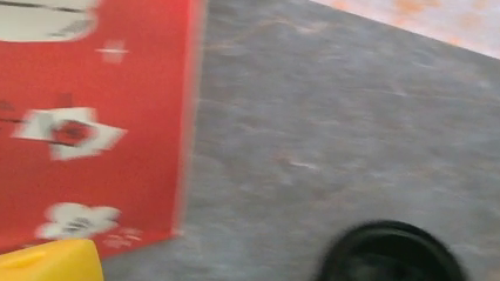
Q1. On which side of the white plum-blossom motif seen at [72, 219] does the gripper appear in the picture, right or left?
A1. Right

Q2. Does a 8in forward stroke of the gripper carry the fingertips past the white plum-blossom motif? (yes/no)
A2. Yes

